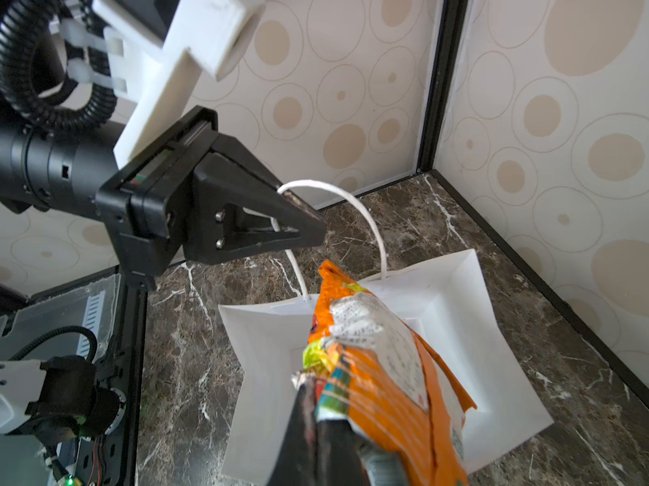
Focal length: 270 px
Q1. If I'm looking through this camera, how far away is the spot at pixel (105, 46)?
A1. 11.2 centimeters

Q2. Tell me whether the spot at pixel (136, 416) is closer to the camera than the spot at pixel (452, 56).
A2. yep

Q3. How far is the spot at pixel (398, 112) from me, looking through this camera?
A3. 61.4 centimeters

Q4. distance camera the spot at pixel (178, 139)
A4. 15.2 centimeters

